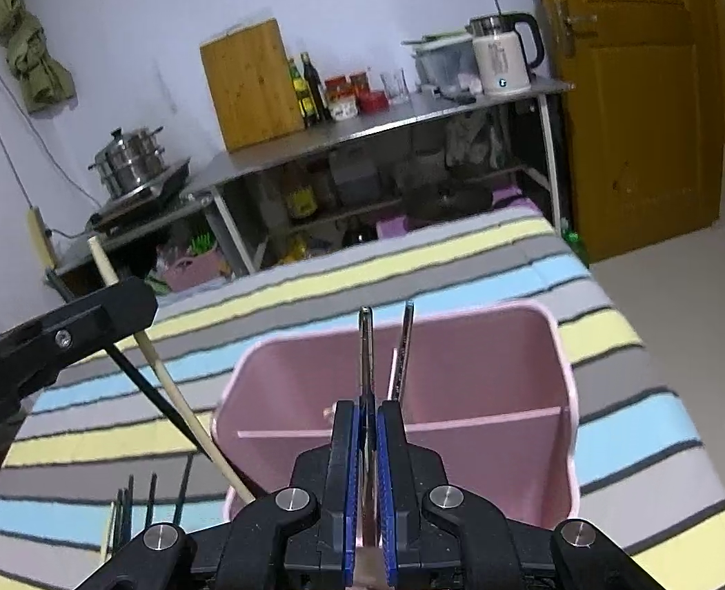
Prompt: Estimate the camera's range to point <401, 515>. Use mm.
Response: The distance between the lens and point <401, 515> is 73 millimetres.

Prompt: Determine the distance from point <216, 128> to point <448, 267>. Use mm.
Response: Taking depth into account, point <216, 128> and point <448, 267> are 1356 millimetres apart.

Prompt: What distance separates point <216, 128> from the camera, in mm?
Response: Relative to the camera, point <216, 128> sits at a depth of 1489 millimetres.

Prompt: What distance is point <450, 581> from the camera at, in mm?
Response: Point <450, 581> sits 63 millimetres from the camera.

